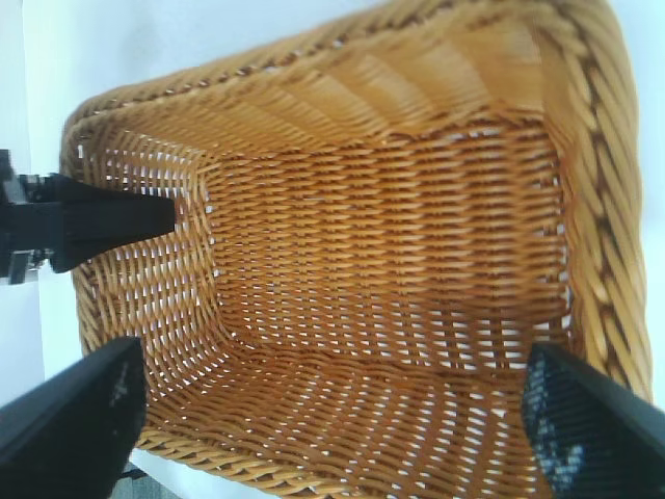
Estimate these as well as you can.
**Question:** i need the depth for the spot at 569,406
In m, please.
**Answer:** 0.102

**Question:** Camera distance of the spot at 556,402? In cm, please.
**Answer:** 10.7

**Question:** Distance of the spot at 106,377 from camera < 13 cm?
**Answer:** Yes.

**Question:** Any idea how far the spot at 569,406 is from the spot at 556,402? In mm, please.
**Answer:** 5

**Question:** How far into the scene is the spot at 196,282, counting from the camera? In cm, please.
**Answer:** 34.6

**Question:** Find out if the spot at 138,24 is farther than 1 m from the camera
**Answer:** No.

